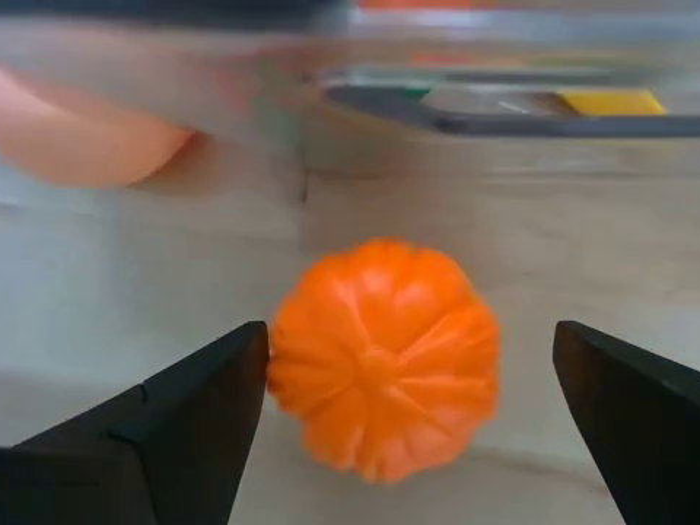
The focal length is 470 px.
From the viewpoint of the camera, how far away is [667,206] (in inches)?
4.60

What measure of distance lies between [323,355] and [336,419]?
0.013 meters

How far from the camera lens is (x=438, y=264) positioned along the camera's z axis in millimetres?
103

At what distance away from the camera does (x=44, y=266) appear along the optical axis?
0.138 m

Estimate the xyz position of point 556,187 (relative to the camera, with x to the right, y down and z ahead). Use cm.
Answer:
(5.4, -2.0, 12.0)

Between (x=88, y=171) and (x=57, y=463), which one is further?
(x=88, y=171)

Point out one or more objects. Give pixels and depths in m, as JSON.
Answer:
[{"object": "orange pumpkin toy", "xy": [382, 358], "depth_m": 0.093}]

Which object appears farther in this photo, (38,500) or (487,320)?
(487,320)

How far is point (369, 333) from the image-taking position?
0.315ft

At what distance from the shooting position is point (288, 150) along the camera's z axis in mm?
129

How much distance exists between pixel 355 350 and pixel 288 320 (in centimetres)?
1.7

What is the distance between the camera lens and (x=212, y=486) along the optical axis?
78 mm

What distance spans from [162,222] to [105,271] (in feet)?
0.071

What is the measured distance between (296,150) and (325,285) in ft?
0.147

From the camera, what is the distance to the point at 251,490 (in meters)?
0.132

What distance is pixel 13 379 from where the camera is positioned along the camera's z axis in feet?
0.459

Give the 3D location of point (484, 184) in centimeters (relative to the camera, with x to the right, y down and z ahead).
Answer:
(3.6, -2.0, 12.3)
